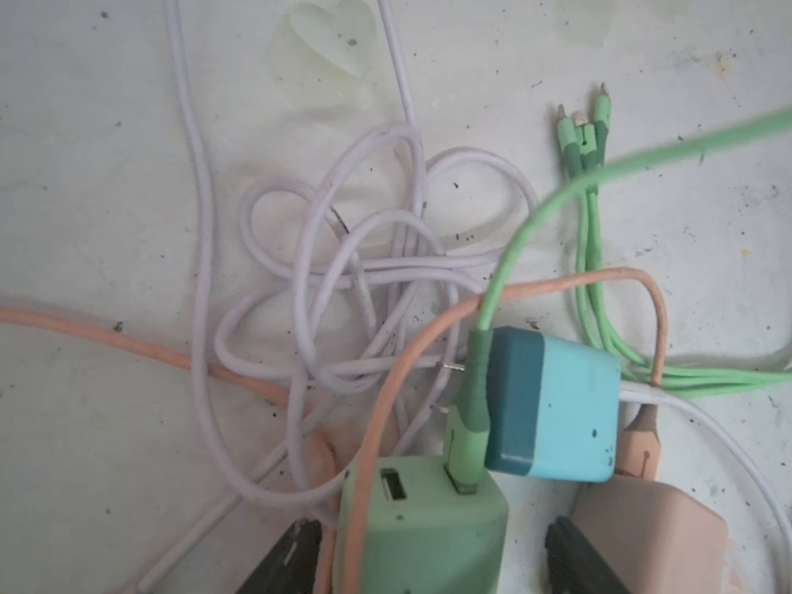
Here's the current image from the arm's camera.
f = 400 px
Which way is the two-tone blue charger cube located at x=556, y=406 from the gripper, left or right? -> right
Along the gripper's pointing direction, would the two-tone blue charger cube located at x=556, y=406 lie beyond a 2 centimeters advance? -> yes
